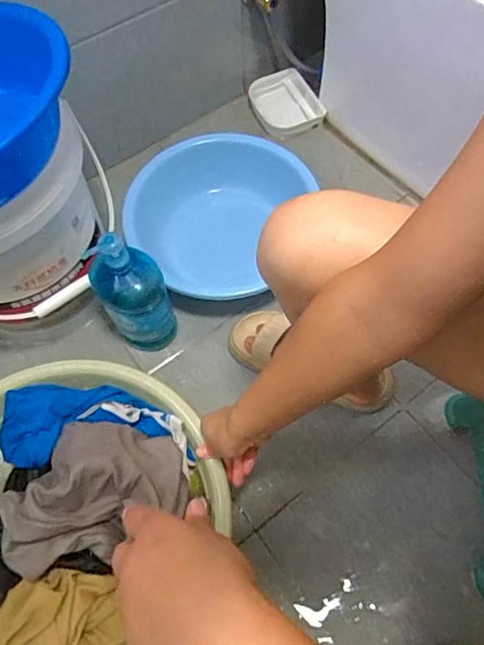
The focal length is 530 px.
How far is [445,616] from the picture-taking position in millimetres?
693

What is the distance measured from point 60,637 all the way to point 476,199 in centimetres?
61.5

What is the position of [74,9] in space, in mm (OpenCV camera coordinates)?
(-257, -481, 791)

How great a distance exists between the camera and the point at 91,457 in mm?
614

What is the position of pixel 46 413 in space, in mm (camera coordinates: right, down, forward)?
(-248, 115, 674)

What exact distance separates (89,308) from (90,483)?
352mm

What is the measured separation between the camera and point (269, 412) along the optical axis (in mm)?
497

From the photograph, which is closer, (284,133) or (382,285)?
(382,285)

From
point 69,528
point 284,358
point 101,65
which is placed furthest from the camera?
point 101,65

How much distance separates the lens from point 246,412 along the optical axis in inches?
20.43

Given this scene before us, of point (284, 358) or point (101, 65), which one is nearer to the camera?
point (284, 358)

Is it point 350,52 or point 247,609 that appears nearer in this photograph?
point 247,609

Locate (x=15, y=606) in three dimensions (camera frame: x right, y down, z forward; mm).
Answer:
(-255, 321, 612)

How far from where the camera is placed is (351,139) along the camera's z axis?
1.069 meters

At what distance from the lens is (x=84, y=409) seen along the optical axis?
0.694m

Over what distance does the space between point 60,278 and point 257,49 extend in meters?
0.669

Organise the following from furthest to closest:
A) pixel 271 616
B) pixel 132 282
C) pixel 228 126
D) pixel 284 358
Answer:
pixel 228 126, pixel 132 282, pixel 284 358, pixel 271 616

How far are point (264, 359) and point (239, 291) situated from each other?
0.112 metres

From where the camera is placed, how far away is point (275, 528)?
2.488 feet

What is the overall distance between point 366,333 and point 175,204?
63.5 centimetres

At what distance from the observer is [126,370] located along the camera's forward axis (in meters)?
0.701

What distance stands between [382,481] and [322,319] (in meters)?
0.457

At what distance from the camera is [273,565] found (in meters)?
0.740
